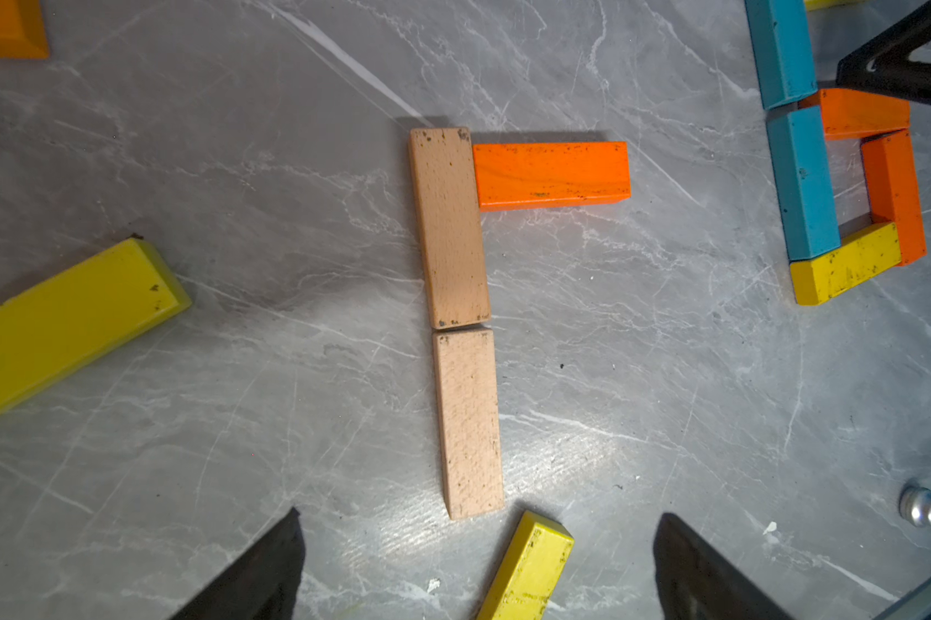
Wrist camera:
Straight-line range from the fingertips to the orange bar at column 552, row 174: 16.0 cm.
